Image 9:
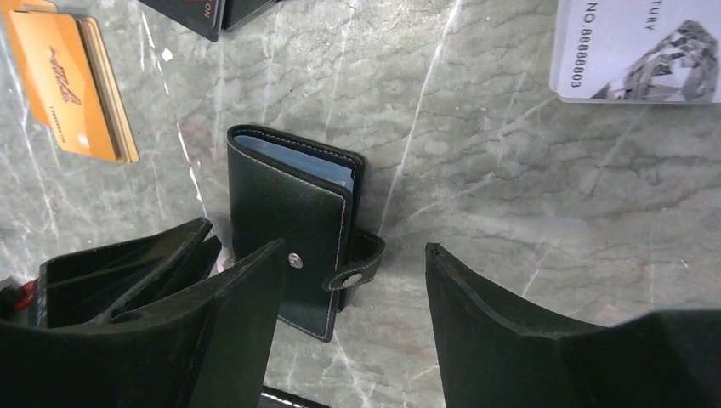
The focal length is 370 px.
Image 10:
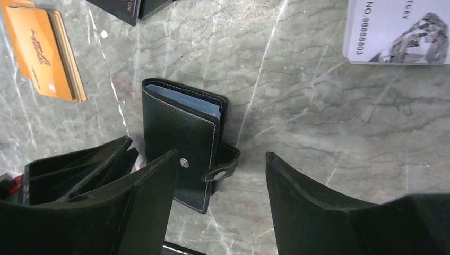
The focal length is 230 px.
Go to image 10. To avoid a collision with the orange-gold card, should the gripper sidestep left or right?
right
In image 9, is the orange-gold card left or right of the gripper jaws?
left
